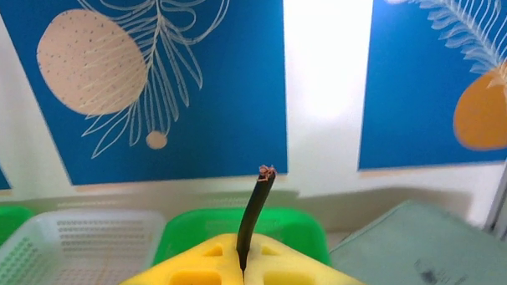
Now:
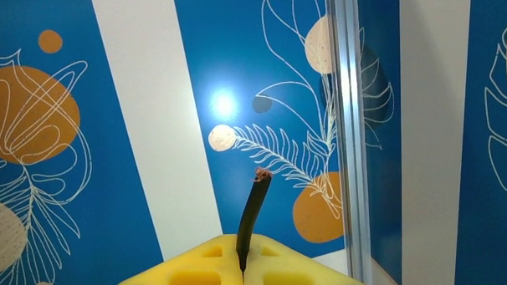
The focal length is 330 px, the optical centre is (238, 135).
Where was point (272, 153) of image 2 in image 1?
[459, 17]
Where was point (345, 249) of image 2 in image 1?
[503, 166]
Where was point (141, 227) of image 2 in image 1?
[271, 89]
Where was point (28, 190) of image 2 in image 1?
[155, 19]
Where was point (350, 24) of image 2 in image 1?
out of view
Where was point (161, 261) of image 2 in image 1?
[284, 134]
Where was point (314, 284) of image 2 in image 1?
on the gripper
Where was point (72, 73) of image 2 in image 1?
out of view
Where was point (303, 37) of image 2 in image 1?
out of view
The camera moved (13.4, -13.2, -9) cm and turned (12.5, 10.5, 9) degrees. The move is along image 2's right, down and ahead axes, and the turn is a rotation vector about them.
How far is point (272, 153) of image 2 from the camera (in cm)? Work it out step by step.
Match in image 1: (459, 17)
Lens distortion: small
Corrected for the turn = (459, 17) rotated by (-12.5, -10.5, -9) degrees = (359, 76)
Shift in x = 359 - 272 = 87 px
Pixels from centre = 359 - 238 = 121 px
Depth = (focal length * move right - pixels from centre * move ahead) / shift = (330 * 13.4 - 121 * (-9)) / 87 = (4422 - (-1089)) / 87 = 5511 / 87 = 63.3 cm
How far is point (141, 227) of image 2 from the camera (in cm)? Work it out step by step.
Match in image 1: (271, 89)
Lens distortion: small
Corrected for the turn = (271, 89) rotated by (-12.5, -10.5, -9) degrees = (208, 161)
Shift in x = 208 - 141 = 67 px
Pixels from centre = 208 - 238 = -30 px
Depth = (focal length * move right - pixels from centre * move ahead) / shift = (330 * 13.4 - (-30) * (-9)) / 67 = (4422 - 270) / 67 = 4152 / 67 = 62.0 cm
